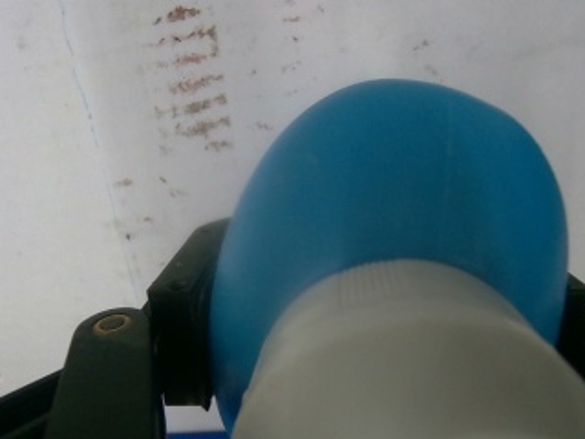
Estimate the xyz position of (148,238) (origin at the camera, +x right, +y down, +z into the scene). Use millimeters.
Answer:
(-83, 11, 232)

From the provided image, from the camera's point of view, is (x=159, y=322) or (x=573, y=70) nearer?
(x=159, y=322)

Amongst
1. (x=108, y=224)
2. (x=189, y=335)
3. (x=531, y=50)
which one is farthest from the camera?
(x=108, y=224)

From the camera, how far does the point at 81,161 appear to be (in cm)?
22.3

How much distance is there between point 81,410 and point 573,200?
0.242m

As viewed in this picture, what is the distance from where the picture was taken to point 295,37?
200 millimetres

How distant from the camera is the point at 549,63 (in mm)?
197

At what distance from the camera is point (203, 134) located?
214 mm

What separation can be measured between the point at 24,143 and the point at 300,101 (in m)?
0.154

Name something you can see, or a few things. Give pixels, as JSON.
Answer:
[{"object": "white cap", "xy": [419, 357]}]

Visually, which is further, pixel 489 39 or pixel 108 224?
pixel 108 224

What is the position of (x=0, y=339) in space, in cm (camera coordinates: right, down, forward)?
(-18.6, 7.6, 25.8)

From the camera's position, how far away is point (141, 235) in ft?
0.761

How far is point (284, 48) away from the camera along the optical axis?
0.660 feet

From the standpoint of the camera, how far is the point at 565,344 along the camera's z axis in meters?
0.087

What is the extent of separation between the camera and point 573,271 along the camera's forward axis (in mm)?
220

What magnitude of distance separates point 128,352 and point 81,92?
18.6 centimetres

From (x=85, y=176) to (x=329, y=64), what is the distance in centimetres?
14.8
